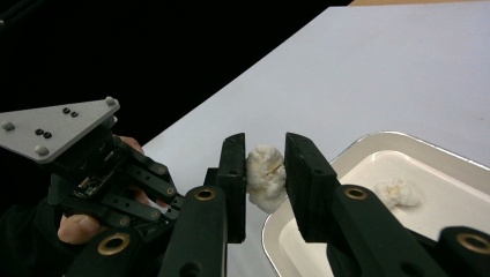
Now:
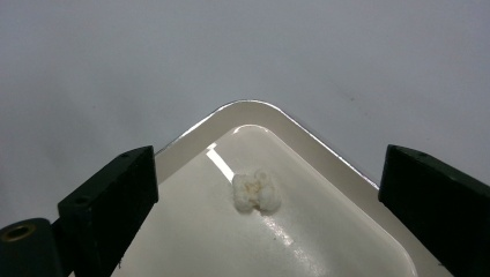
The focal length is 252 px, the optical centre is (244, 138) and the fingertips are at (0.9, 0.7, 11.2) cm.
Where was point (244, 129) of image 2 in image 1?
[379, 154]
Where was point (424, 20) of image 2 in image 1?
out of view
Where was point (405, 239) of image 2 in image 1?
out of view
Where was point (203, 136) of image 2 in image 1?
[348, 161]
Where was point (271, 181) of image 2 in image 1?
[407, 184]
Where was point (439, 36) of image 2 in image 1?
out of view
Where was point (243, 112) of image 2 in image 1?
[376, 142]
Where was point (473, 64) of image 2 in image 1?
out of view
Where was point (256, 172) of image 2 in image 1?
[394, 179]
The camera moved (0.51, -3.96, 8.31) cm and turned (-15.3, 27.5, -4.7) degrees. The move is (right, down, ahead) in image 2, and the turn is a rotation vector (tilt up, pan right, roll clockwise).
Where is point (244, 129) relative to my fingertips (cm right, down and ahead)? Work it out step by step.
Match in image 1: (379, 154)
Lens distortion: small
Without the rotation = (379, 154) rotated by (15.3, -27.5, 4.7) degrees = (248, 92)
Disparity in y = 92 - 129 = -37 px
Pixels from centre = 92 - 138 = -46 px
Depth = (focal length * move down - pixels from centre * move ahead) / disparity = (252 * (-3.96) - (-46) * 8.31) / (-37) = (-997.92 - (-382.26)) / (-37) = -615.66 / (-37) = 16.6 cm
Right of the camera = (x - centre x) * depth / focal length = (244 - 244) * 16.6 / 252 = 0.0 cm
Down from the camera = (y - centre y) * depth / focal length = (129 - 138) * 16.6 / 252 = -0.6 cm
Offset = (right, down, depth) - fingertips = (0.0, -0.6, 16.6) - (0.9, 0.7, 11.2) = (-0.9, -1.3, 5.4) cm
If I closed now, would that point be between the fingertips? no
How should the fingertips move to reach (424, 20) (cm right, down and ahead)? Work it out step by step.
Match in image 1: out of view, so can't triangulate
Estimated depth ≈ 21.5 cm
Right of the camera ≈ 15.5 cm
Down from the camera ≈ -10.2 cm
Offset = (right, down, depth) - fingertips = (15.5, -10.2, 21.5) - (0.9, 0.7, 11.2) = (14.6, -10.9, 10.3) cm
If I closed now, would that point be between the fingertips? no
